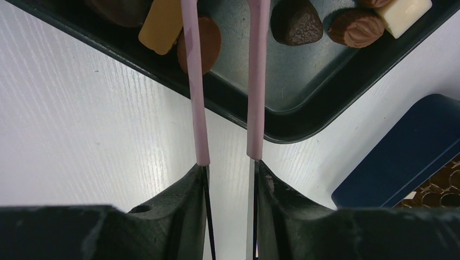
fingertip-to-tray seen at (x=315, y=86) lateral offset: Right 2.8 in
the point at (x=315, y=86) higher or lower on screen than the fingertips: Higher
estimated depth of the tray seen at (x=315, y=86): 7.8 in
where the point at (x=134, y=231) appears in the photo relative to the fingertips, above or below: Below
